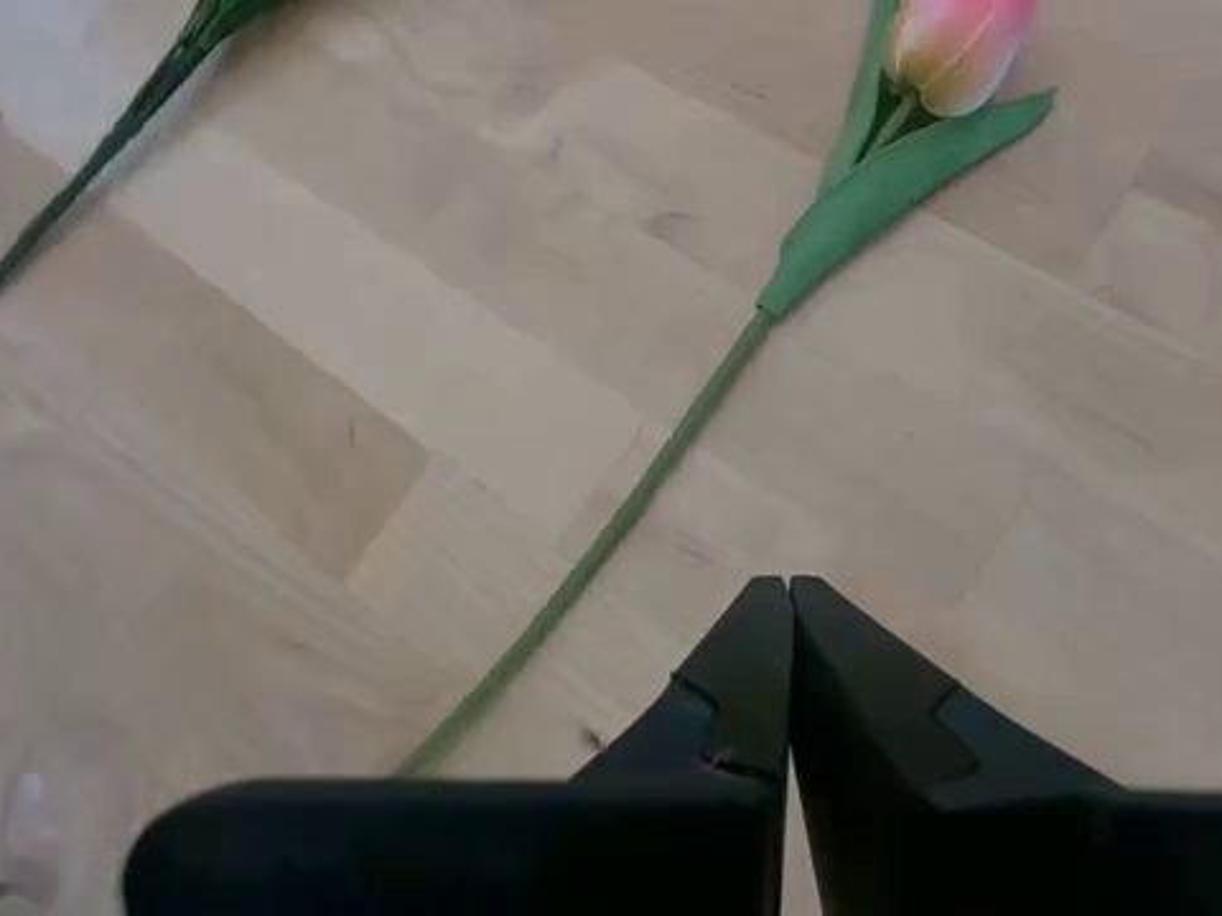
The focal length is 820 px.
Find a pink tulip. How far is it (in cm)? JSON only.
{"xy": [953, 47], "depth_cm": 21.4}
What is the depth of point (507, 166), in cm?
27.2
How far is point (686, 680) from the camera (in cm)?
7.3
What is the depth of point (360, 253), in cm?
27.6
